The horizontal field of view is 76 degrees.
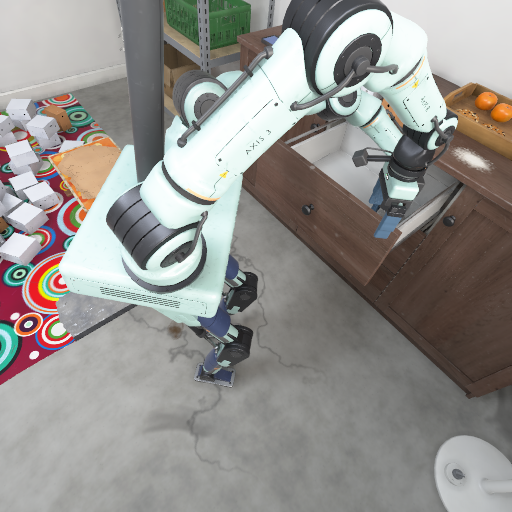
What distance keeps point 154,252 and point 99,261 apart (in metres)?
0.22

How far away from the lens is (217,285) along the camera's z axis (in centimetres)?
62.8

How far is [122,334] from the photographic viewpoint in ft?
4.62

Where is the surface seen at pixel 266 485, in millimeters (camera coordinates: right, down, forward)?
(36, 796, 1134)

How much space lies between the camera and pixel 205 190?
0.40 m

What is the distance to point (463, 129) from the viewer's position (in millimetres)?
1032

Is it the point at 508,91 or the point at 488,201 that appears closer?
the point at 488,201

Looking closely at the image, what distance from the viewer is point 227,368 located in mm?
1335

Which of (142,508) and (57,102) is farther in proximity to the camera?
(57,102)

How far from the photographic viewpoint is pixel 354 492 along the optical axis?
1.14 m

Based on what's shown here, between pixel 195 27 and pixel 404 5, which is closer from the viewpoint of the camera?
pixel 404 5

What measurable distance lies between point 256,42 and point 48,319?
145.8 cm

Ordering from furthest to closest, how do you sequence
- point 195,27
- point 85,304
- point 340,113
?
point 195,27 → point 85,304 → point 340,113

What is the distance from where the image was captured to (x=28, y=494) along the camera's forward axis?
42.11 inches

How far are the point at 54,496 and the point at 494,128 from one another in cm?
185.3

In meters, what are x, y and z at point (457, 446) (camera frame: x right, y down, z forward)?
(0.761, 0.720, 1.235)

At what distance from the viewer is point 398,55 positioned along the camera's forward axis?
0.36 metres

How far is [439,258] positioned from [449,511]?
86.8cm

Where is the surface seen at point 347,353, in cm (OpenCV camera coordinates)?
(40.2, 42.9, 143.7)

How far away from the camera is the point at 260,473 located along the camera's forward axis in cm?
115.3

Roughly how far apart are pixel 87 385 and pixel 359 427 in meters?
1.07

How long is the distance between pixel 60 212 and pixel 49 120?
67.6 centimetres

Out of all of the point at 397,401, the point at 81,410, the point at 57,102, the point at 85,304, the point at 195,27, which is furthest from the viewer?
the point at 57,102
